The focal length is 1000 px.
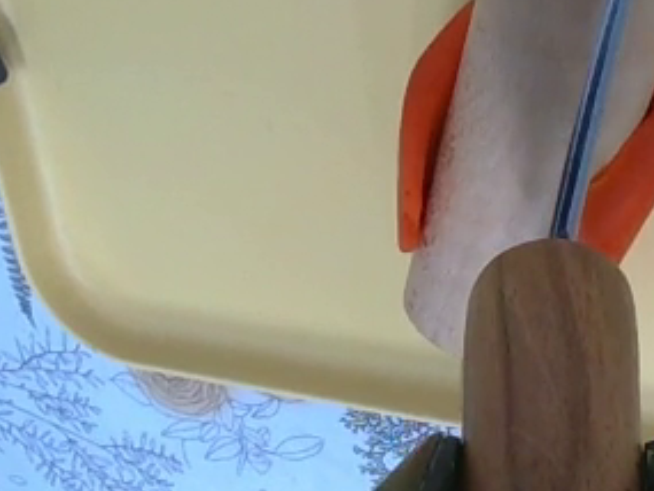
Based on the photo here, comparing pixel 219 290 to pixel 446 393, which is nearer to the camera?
pixel 446 393

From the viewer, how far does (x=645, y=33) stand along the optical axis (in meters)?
0.186

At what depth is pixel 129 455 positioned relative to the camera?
370mm

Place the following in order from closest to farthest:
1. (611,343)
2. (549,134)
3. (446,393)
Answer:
(611,343)
(549,134)
(446,393)

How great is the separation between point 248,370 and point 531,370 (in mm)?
189

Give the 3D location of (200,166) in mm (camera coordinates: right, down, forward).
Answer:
(-34, -22, 299)

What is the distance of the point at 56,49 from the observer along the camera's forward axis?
1.010ft

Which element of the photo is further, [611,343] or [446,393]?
[446,393]

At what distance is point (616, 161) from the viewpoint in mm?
200

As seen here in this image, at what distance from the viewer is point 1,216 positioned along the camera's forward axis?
348 mm

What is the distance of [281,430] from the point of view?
1.079 ft

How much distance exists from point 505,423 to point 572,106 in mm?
79

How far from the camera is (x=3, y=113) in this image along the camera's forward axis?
0.321m

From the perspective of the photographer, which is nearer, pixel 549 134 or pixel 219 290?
pixel 549 134

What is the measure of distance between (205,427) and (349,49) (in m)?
0.147

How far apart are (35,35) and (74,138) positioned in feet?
0.098

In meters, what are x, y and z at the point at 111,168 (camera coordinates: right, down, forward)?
(-0.061, -0.022, 0.316)

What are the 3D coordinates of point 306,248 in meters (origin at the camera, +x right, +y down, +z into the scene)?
(-0.005, 0.001, 0.292)

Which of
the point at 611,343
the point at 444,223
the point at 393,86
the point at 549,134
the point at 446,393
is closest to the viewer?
the point at 611,343

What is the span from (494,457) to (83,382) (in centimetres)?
25.9

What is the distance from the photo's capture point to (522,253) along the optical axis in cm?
16.0

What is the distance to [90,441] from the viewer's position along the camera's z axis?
1.235 feet
